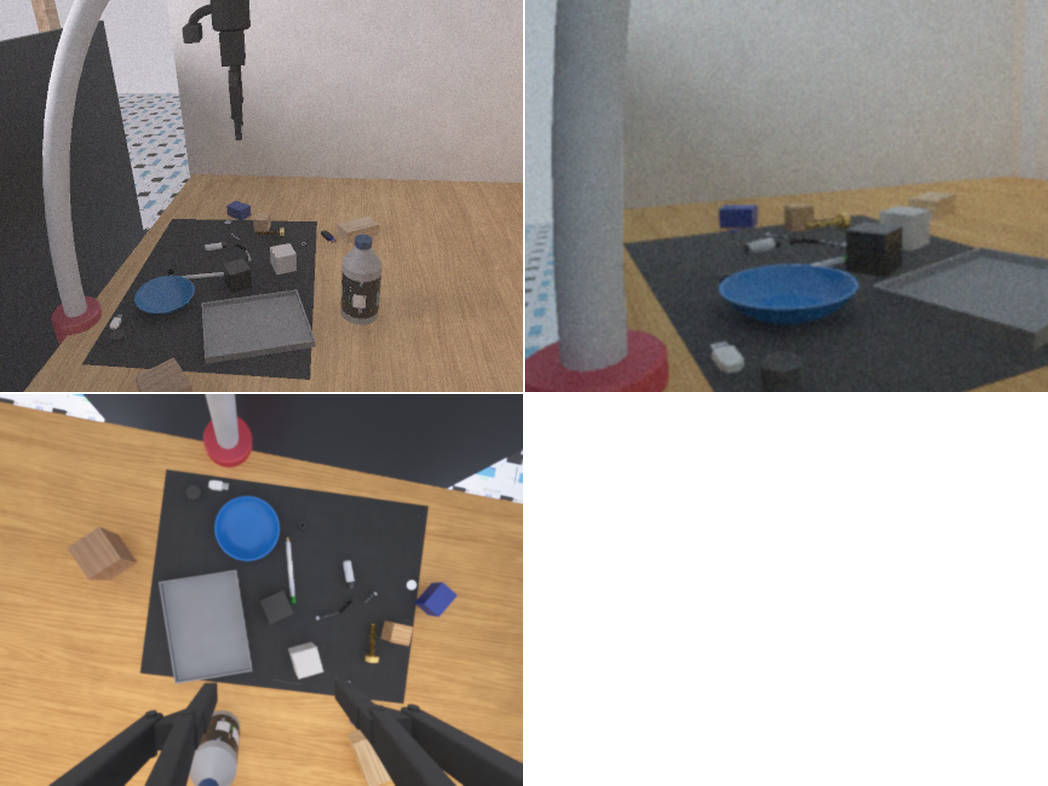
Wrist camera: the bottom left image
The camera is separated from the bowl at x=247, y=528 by 49.1 cm.
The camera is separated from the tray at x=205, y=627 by 48.9 cm.
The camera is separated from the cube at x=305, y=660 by 45.2 cm.
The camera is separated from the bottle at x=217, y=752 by 37.5 cm.
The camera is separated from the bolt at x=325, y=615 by 49.2 cm.
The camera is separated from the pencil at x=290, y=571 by 48.9 cm.
